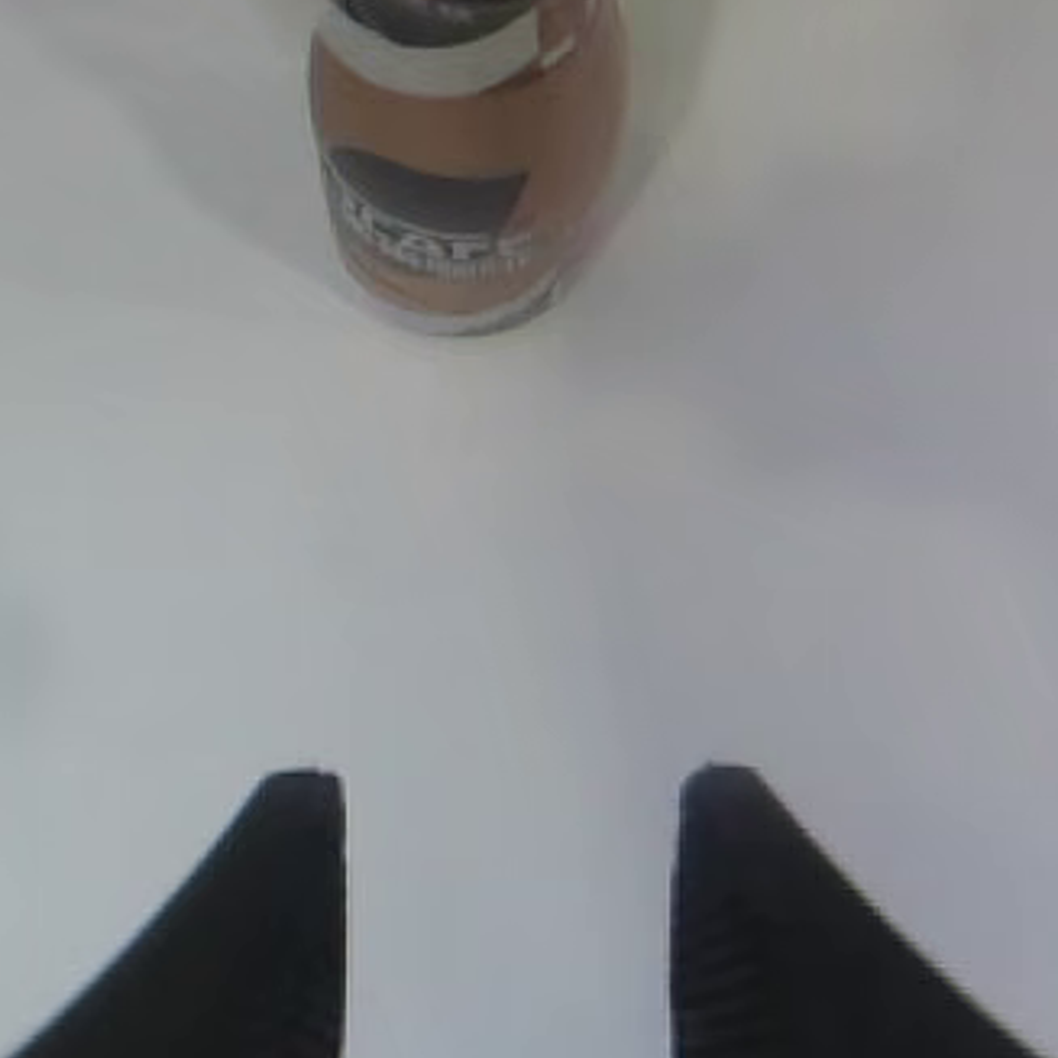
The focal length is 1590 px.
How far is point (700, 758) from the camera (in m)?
0.332
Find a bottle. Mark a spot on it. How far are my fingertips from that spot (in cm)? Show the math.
Where the fingertips would meet: pixel (511, 883), depth ≈ 12.0 cm
Bottle: pixel (467, 40), depth ≈ 23.7 cm
Ahead = object depth − fingertip depth = 23.7 − 12.0 = 11.7 cm
Right of the fingertips ≈ -0.4 cm
Down from the fingertips ≈ -9.5 cm
Total distance = √(ahead² + right² + down²) = √(11.7² + (-0.4)² + (-9.5)²) = 15.1 cm
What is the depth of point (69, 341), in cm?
35.0
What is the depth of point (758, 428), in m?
0.348
